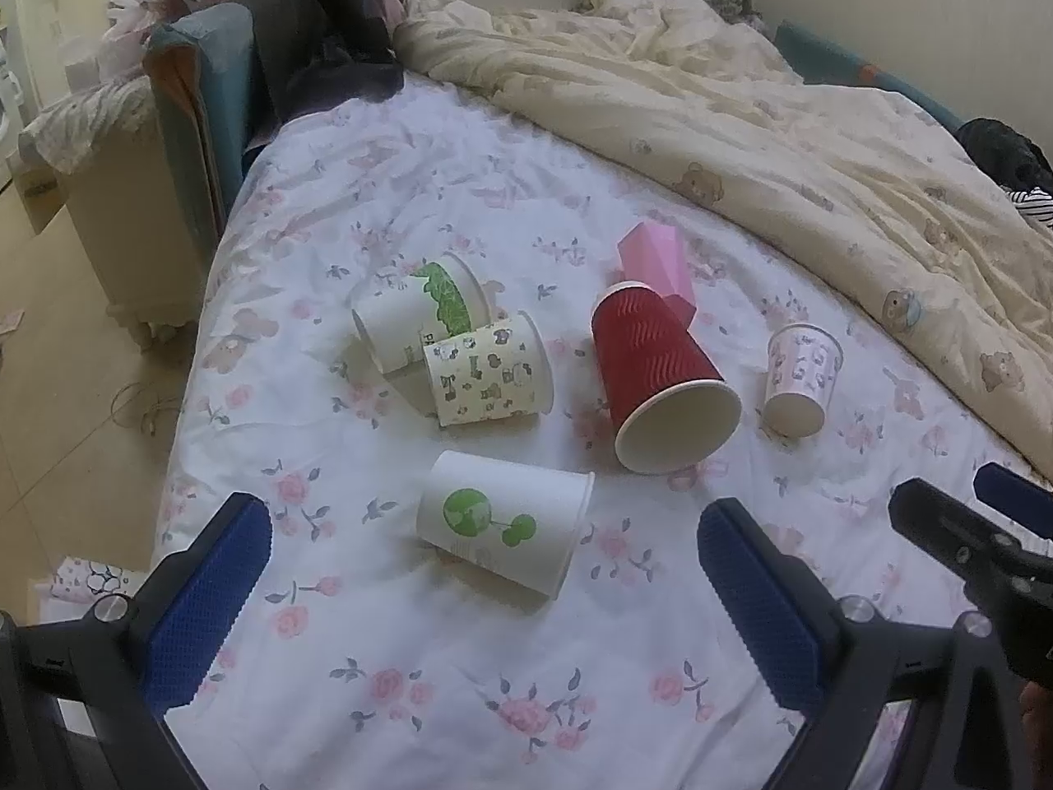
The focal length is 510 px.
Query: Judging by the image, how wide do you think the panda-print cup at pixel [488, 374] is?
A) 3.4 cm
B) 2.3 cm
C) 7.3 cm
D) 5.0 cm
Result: C
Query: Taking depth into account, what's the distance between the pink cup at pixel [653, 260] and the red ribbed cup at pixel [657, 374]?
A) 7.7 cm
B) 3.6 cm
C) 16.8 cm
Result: C
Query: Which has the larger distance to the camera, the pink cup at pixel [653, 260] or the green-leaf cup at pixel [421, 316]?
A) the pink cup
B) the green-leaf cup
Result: A
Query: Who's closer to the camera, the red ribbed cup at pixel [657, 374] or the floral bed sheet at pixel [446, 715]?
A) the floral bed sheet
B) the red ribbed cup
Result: A
